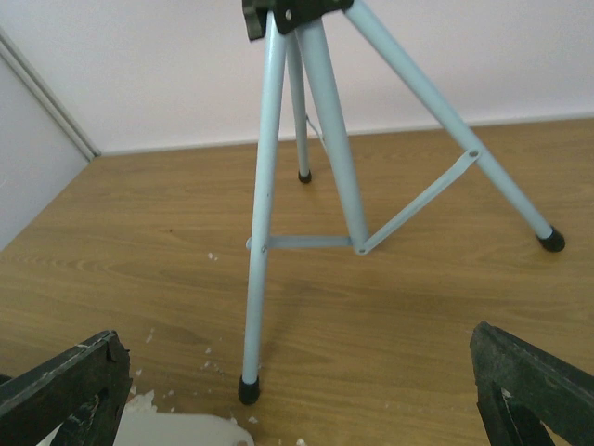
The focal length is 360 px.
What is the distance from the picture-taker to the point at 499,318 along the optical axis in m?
0.321

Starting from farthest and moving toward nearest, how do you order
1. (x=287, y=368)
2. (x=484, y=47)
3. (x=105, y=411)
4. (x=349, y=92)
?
1. (x=349, y=92)
2. (x=484, y=47)
3. (x=287, y=368)
4. (x=105, y=411)

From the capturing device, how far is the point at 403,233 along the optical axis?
418 mm

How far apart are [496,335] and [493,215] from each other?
0.360 metres

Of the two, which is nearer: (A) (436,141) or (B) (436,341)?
(B) (436,341)

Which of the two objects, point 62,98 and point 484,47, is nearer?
point 484,47

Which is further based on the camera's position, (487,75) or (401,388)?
(487,75)

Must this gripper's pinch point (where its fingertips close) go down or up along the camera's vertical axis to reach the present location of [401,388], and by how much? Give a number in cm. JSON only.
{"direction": "down", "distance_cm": 10.5}

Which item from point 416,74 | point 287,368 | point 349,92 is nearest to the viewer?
point 416,74

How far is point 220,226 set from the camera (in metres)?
0.522

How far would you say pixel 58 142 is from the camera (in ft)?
2.612

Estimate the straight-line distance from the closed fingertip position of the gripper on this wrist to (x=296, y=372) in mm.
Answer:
266

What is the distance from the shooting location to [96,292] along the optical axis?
50.0cm

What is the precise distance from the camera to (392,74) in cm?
52.6

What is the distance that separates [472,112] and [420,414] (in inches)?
16.88

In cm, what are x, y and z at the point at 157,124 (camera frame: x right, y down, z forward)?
(-28.6, -20.1, 73.3)

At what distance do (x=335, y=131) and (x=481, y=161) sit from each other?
11.6cm

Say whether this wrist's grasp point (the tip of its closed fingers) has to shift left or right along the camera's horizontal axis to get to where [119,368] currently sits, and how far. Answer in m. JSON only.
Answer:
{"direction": "left", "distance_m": 0.045}

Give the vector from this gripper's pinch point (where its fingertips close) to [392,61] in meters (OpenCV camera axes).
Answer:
(0.061, -0.140, 0.142)

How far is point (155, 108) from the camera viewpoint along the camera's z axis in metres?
0.700

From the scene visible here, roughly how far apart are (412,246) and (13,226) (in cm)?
76.4

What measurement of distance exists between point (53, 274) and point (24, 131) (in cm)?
36.6

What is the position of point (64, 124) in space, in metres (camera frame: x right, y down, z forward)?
(-0.515, -0.221, 0.792)

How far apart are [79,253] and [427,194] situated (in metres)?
0.539

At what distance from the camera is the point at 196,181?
623mm

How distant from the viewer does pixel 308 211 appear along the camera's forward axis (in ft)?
1.610

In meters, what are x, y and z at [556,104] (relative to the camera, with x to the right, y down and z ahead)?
(0.350, -0.162, 0.487)
